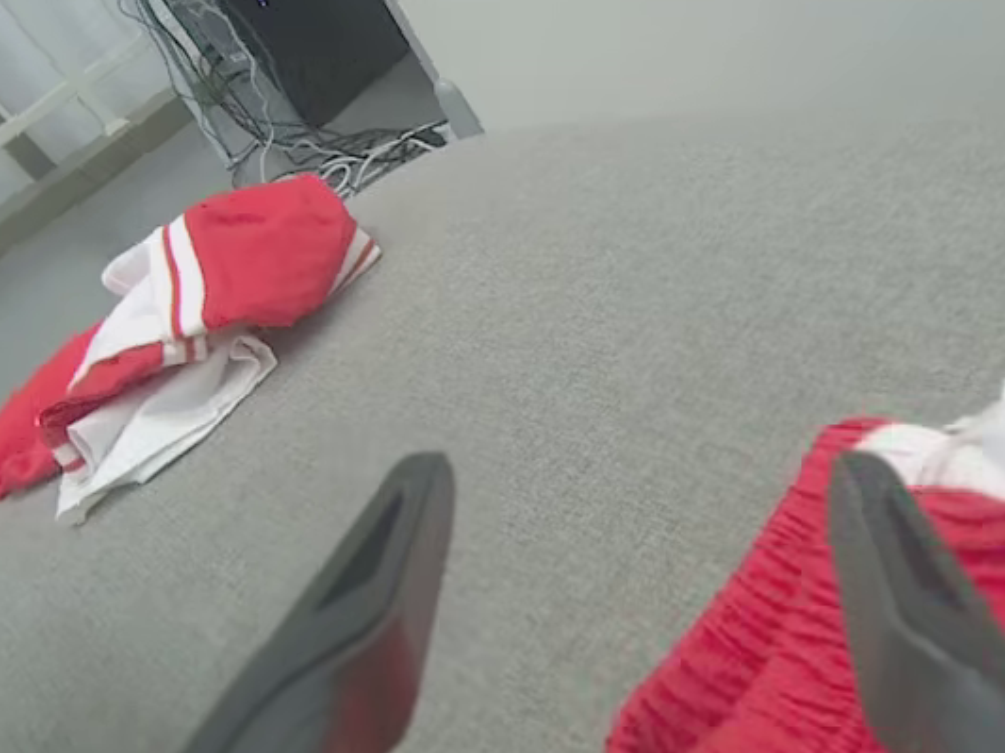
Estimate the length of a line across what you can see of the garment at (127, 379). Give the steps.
Real size ≈ 19.8 cm
Edges: (20, 487), (324, 183)
Apparent size = √((324 - 20)² + (487 - 183)²) = 430 px
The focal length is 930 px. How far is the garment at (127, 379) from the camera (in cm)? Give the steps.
Distance from the camera = focal length × real size / apparent size = 930 × 19.8 / 430 = 42.8 cm
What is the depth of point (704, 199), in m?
0.344
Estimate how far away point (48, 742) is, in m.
0.282
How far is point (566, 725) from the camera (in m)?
0.194
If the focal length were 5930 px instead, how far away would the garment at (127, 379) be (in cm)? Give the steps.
Distance from the camera = focal length × real size / apparent size = 5930 × 19.8 / 430 = 273.1 cm
